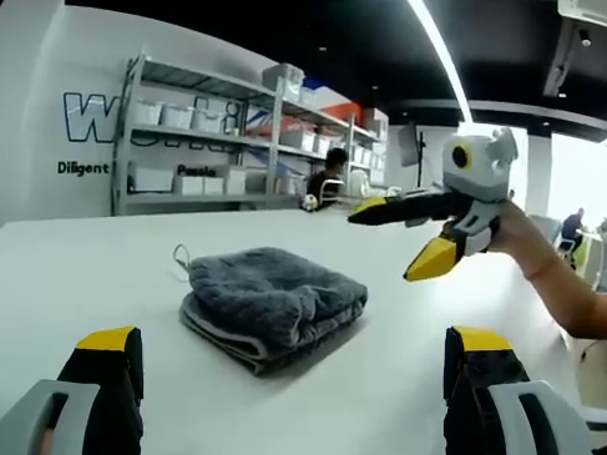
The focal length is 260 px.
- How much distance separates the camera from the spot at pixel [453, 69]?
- 261.6 cm
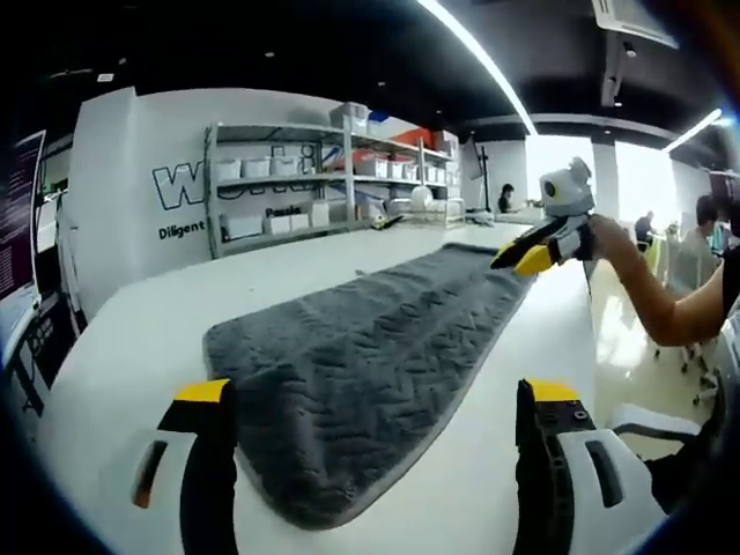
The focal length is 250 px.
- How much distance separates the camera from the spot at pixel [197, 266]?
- 81.2 cm
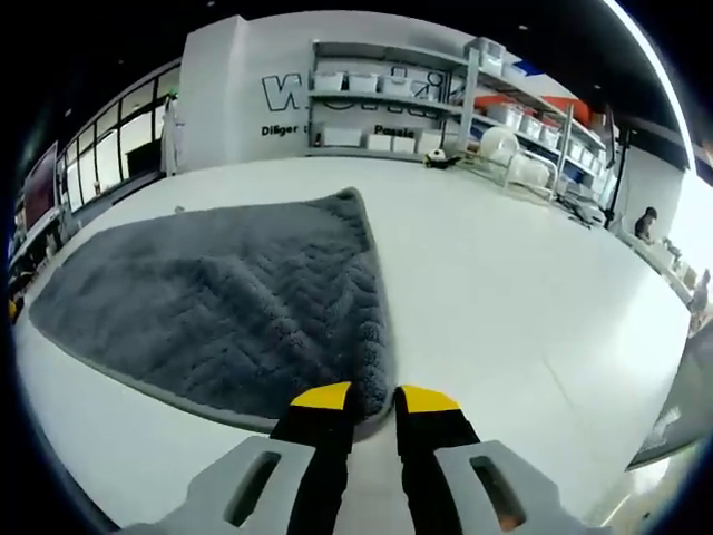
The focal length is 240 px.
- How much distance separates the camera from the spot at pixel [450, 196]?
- 51.0 cm
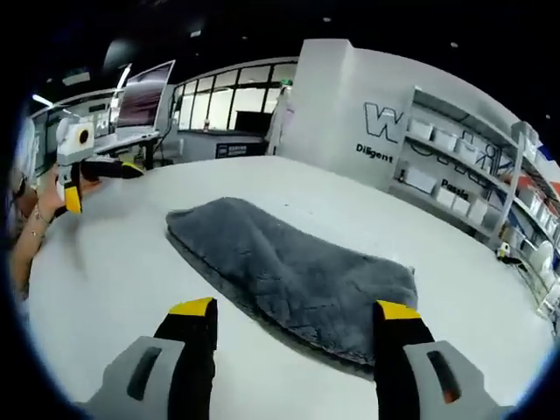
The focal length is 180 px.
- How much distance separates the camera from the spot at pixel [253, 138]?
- 236.9 cm
